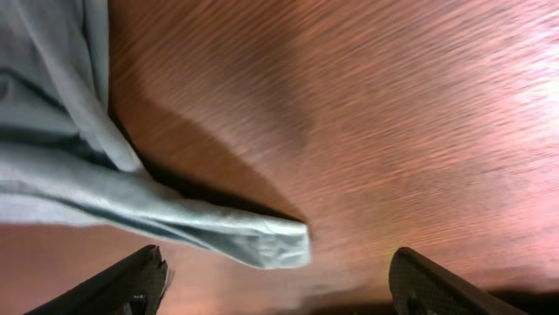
Input: Give the 3D distance separating point column 416, row 118 and point column 31, row 219. [cm]
Output: The real-world distance between point column 416, row 118 and point column 31, row 219 is approximately 28.2 centimeters.
Input: How much distance separates the camera from point column 493, row 268 (cm)?
Output: As far as I can tell, point column 493, row 268 is 16.8 centimeters from the camera.
Input: In this picture, how far from the camera is point column 416, row 118 (cm)?
Output: From where the picture was taken, point column 416, row 118 is about 11.4 centimeters away.
Input: Is point column 31, row 219 less than 10 centimeters out from the lens? True or false?
Output: False
Input: Say the depth of point column 17, row 143. [cm]
Output: Along the camera's viewing axis, point column 17, row 143 is 15.5 centimeters out.
Input: Estimate the real-world distance between point column 109, row 142 and point column 256, row 208. [cm]
Output: Point column 256, row 208 lies at a distance from point column 109, row 142 of about 8.7 centimeters.
Input: What depth does the camera see point column 256, row 208 at (cm)?
Output: From the lens, point column 256, row 208 is about 17.0 centimeters away.
Input: What is the distance between the camera and point column 109, row 142 (cm)?
Output: The scene depth at point column 109, row 142 is 14.5 centimeters.
